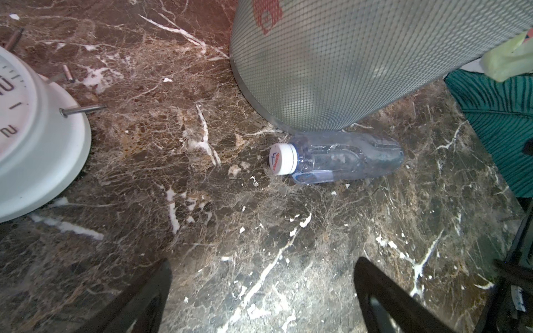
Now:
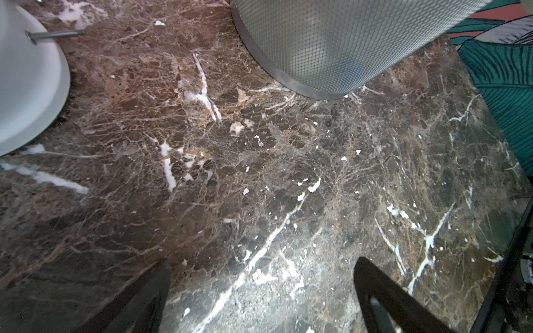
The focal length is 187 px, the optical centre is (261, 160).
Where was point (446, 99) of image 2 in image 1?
[433, 128]
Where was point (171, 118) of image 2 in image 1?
[176, 166]
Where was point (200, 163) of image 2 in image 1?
[201, 206]
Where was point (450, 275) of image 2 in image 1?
[439, 303]
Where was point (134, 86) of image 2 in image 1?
[145, 139]
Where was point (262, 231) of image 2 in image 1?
[256, 267]
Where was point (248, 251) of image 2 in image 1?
[243, 287]
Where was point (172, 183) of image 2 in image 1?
[176, 225]
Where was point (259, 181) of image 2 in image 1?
[254, 219]
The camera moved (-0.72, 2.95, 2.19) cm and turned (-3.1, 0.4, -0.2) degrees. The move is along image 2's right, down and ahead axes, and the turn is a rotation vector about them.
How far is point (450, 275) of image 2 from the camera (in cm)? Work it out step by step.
Match in image 1: (439, 303)
Lens distortion: small, but non-square pixels can throw off triangulation
Estimated depth ≈ 25.2 cm
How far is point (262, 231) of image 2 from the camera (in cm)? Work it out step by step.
Match in image 1: (256, 267)
Lens distortion: small, but non-square pixels can throw off triangulation
Estimated depth ≈ 17.2 cm
